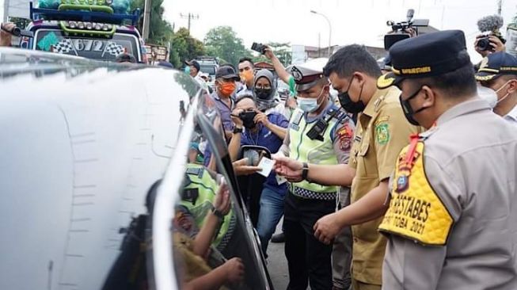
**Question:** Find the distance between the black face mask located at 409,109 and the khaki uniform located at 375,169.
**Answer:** about 0.59 metres

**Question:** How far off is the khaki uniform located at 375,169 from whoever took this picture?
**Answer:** about 3.45 metres

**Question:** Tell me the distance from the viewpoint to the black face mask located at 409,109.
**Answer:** about 2.92 metres

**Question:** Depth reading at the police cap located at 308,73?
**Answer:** about 4.32 metres

